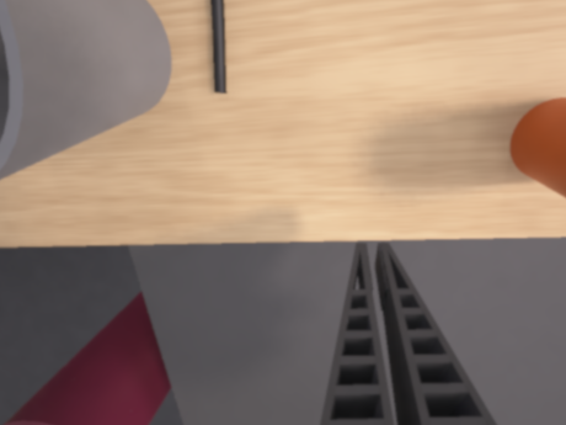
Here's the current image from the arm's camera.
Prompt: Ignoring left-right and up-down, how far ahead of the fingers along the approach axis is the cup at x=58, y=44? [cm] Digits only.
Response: 1.2

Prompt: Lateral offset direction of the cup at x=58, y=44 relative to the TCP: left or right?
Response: left

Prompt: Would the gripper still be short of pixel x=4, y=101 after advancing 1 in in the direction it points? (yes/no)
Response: yes

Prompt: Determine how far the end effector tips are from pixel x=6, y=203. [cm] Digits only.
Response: 20.3

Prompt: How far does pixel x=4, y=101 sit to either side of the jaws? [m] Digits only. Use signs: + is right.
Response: -0.138

